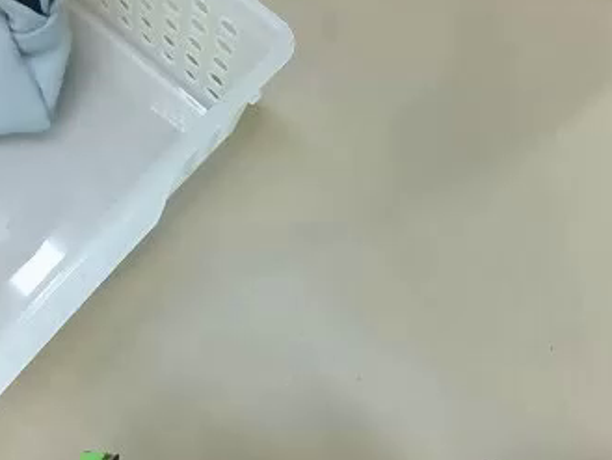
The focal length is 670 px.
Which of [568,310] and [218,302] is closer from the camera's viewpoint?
[218,302]

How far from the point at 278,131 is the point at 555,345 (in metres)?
0.150

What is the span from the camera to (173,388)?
0.802ft

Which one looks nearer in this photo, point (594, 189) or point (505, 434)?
point (505, 434)

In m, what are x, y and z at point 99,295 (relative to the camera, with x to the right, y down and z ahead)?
(-0.078, 0.024, 0.246)

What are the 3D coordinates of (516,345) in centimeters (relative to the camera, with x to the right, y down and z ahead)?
(8.9, 4.8, 27.4)

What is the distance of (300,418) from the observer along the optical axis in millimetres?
251

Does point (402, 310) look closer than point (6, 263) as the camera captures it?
No

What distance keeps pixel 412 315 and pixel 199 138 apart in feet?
0.397

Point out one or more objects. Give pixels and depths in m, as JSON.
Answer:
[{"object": "basket", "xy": [168, 12], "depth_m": 0.228}]

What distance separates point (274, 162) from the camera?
27.1cm

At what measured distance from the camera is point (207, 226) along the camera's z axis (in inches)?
10.23

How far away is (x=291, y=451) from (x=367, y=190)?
0.355 feet

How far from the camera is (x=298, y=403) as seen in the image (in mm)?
252

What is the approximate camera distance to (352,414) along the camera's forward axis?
0.836 feet

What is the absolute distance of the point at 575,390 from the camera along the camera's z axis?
0.275 metres

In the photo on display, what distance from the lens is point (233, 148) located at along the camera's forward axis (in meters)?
0.269

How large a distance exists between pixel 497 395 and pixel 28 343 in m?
0.187
